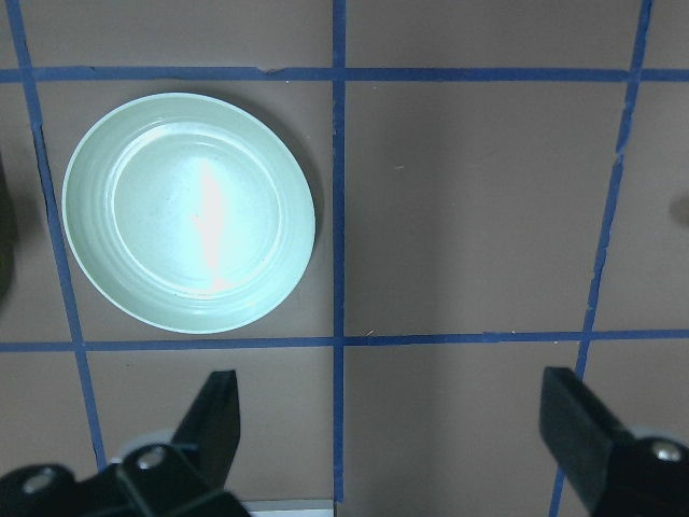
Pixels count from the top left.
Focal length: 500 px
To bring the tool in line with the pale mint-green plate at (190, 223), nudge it left.
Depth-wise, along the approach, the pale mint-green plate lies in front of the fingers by 10.5 in.
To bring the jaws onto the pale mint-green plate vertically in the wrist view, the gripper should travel 0.4 in up.
